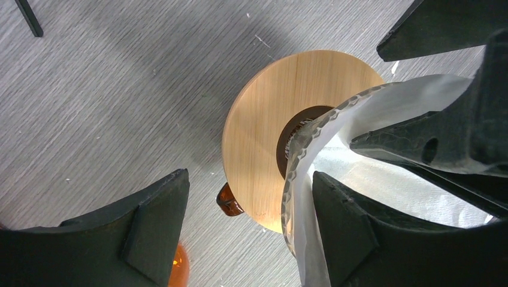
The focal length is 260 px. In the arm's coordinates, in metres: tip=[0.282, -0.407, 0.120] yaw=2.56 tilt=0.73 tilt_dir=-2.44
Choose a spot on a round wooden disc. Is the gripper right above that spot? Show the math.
Round wooden disc: pixel (316, 78)
Going straight down, the gripper lands at: (247, 173)
Offset right in the picture ≈ 0.041 m
Offset up in the picture ≈ 0.057 m
Picture right, in the arm's axes = (cos(yaw), sin(yaw)) = (cos(2.56), sin(2.56)) = (-0.836, 0.549)
Picture up, in the arm's axes = (-sin(yaw), cos(yaw)) = (-0.549, -0.836)
Move = offset right * picture right + offset up * picture up = 0.041 * (-0.836, 0.549) + 0.057 * (-0.549, -0.836) = (-0.066, -0.025) m
New position = tip + move = (0.282, -0.407) + (-0.066, -0.025) = (0.216, -0.432) m
Length of the move = sqrt((-0.066)^2 + (-0.025)^2) = 0.071 m
Lined up (within 0.02 m)? 0.071 >= 0.02, so no
